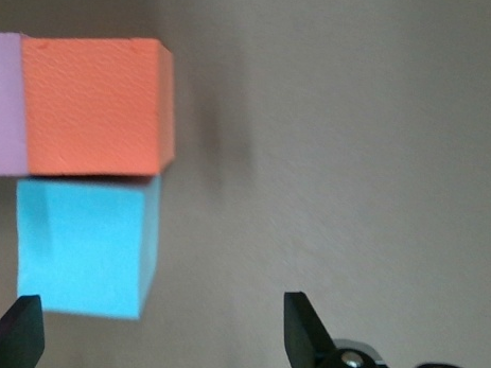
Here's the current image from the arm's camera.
[INFO] Image-frame vertical shift to point the fingers at the orange block: up
[INFO] Image-frame vertical shift to point the fingers at the cyan cube seen at <88, 231>: up
[INFO] distance from camera to the orange block: 176 mm
[INFO] lateral correction for the cyan cube seen at <88, 231>: left
[INFO] the cyan cube seen at <88, 231> approach depth from the fingertips: 23 mm
[INFO] the orange block left or right of hand: left
